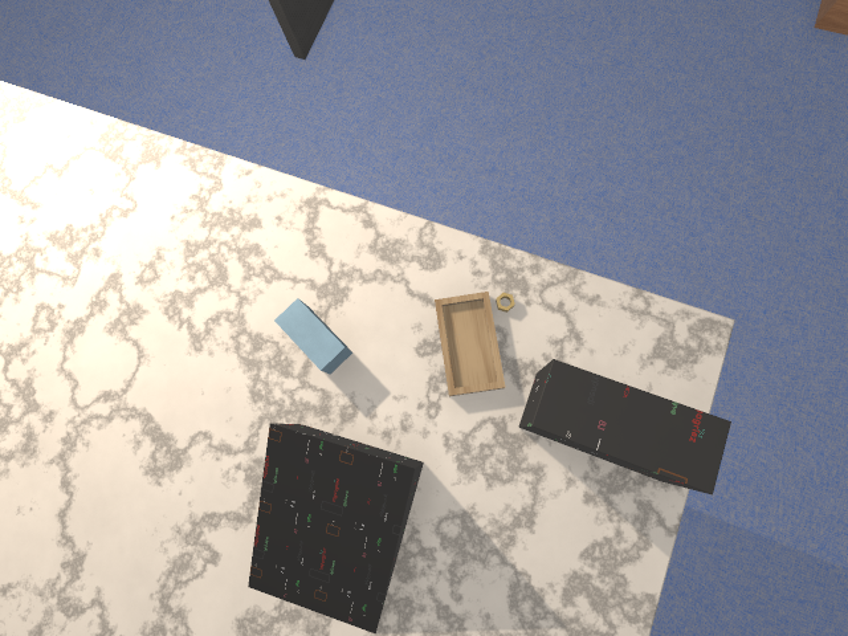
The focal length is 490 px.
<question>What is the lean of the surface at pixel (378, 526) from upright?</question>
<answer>Roughly 62°.</answer>
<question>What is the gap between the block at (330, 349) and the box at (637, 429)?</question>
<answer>Roughly 20.5 centimetres.</answer>
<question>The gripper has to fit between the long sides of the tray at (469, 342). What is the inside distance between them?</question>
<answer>Roughly 4.8 centimetres.</answer>
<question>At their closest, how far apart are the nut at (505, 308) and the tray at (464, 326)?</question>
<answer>Roughly 0.8 centimetres.</answer>
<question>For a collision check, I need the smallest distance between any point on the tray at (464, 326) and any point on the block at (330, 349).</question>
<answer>Roughly 10.4 centimetres.</answer>
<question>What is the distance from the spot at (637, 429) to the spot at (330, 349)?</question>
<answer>Roughly 31.5 centimetres.</answer>
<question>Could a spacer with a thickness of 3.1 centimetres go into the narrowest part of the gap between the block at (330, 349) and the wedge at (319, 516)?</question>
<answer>Yes.</answer>
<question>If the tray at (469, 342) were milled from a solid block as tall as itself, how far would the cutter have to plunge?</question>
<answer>Roughly 0.8 centimetres.</answer>
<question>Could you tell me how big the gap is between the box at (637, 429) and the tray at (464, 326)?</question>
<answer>Roughly 2.8 centimetres.</answer>
